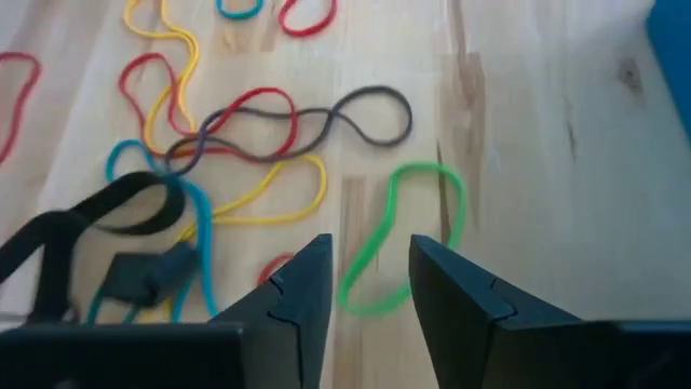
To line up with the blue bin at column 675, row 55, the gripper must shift right.
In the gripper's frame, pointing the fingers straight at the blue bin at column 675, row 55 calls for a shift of 5in to the right and 2in up.
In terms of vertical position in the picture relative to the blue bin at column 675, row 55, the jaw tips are further down.
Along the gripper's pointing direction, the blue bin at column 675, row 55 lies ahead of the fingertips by 2in.
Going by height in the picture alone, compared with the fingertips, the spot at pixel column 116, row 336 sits lower.
